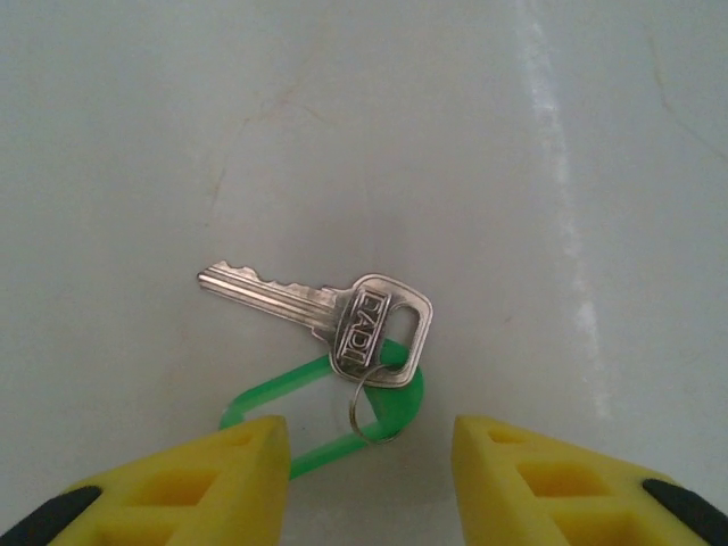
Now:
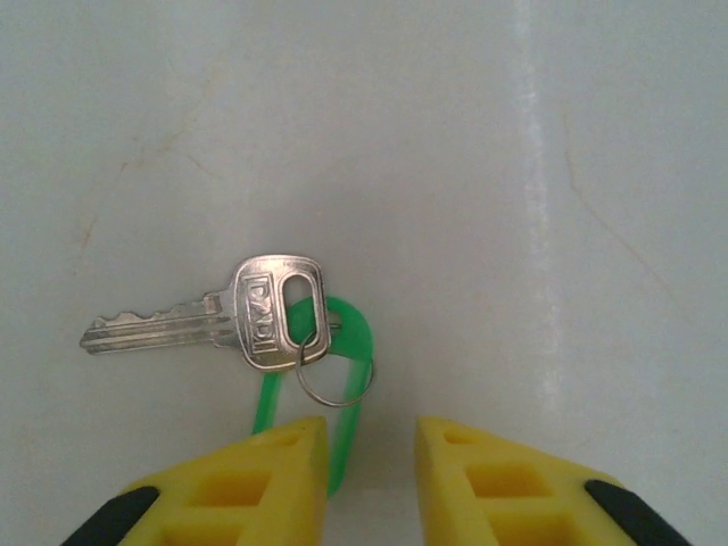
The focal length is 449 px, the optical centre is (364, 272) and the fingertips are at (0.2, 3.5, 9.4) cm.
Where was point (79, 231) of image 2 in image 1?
[209, 184]
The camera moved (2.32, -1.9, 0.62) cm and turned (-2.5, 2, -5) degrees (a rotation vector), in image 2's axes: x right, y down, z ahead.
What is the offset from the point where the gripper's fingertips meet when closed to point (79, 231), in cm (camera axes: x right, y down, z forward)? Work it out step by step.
Match in image 1: (209, 184)
Lens distortion: small
With the camera's turn undone = (209, 184) rotated by (2.5, -2, 5) degrees = (199, 148)
Parallax in x = 199 - 79 = 120 px
Pixels from centre = 199 - 364 = -165 px
Depth = (focal length * move right - pixels from centre * move ahead) / parallax = (449 * 2.32 - (-165) * 0.62) / 120 = (1041.68 - (-102.3)) / 120 = 1143.98 / 120 = 9.5 cm
Right of the camera = (x - centre x) * depth / focal length = (79 - 364) * 9.5 / 449 = -6.0 cm
Down from the camera = (y - centre y) * depth / focal length = (231 - 272) * 9.5 / 449 = -0.9 cm
From the fingertips = (right, down, depth) - fingertips = (-6.0, -0.9, 9.5) - (0.2, 3.5, 9.4) = (-6.2, -4.4, 0.1) cm
Between the fingers? no
